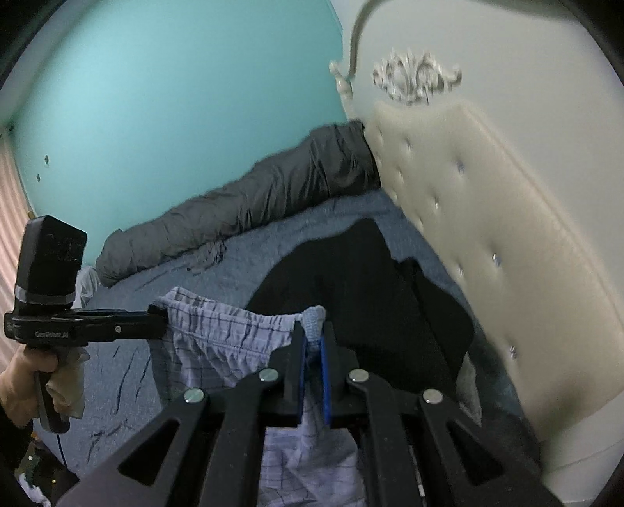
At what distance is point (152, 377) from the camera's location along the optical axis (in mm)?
524

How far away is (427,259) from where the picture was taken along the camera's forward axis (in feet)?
1.555

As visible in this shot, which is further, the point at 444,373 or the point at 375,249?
the point at 375,249

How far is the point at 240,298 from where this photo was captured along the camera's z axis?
0.673 metres

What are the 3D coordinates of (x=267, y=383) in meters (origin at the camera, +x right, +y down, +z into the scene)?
(-0.015, 0.039, 0.074)

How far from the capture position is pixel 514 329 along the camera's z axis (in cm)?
22.4

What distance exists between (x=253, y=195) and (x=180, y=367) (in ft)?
2.836

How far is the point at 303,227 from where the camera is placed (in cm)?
84.4

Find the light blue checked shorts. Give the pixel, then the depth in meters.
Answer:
(218, 332), 0.156 meters

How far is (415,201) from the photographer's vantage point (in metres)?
0.516

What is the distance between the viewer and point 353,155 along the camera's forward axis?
749 millimetres

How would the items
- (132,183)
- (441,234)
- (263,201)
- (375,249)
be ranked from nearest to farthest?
(375,249), (441,234), (263,201), (132,183)

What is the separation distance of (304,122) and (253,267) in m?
0.723

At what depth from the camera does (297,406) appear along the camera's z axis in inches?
2.63

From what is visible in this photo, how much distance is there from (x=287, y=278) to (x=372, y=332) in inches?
4.55

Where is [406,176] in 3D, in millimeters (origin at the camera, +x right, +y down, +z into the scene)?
(224, -218, 518)

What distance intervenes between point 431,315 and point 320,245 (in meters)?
0.134

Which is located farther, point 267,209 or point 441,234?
point 267,209
